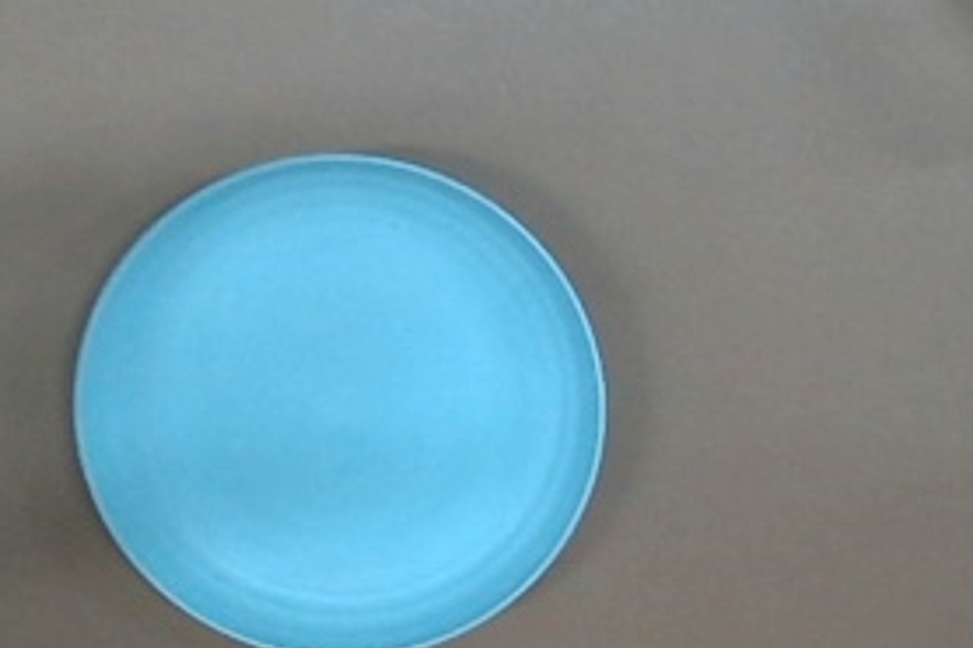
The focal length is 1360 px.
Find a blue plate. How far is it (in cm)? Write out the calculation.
Position in the image: (341, 369)
Edges: (78, 406), (603, 406)
Apparent size = 603 - 78 = 525 px
True size ≈ 20.2 cm
Depth = focal length × true size / apparent size = 1360 × 20.2 / 525 = 52.3 cm
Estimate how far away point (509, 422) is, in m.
0.540
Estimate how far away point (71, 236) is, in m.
0.509
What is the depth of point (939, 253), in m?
0.532
